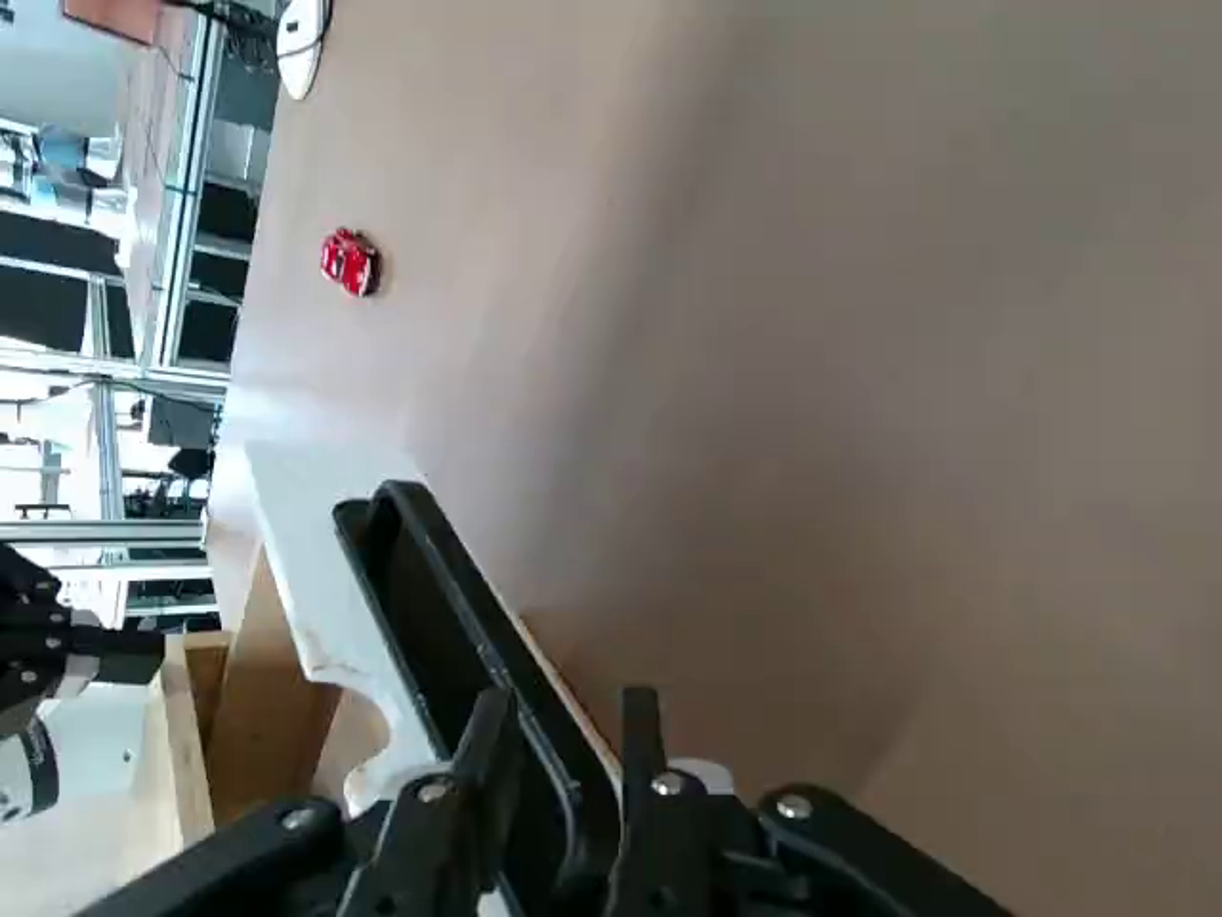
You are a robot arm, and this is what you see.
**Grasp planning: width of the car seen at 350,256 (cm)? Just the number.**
5.0

